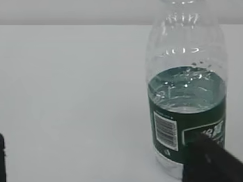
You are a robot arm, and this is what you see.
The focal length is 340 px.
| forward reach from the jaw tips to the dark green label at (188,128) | 11.5 centimetres |
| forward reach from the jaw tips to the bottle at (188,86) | 11.7 centimetres |
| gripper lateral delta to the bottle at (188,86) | 7.1 centimetres right |
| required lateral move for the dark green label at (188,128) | right |
